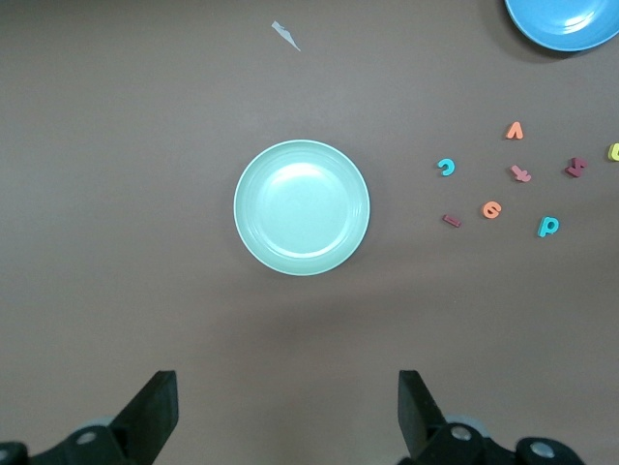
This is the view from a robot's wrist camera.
Where along the depth axis is the green plate, counting from the camera?
[1] 30cm
[2] 103cm
[3] 56cm
[4] 16cm
Answer: 3
Does the green plate have a width larger than 10cm?
[1] Yes
[2] No
Answer: 1
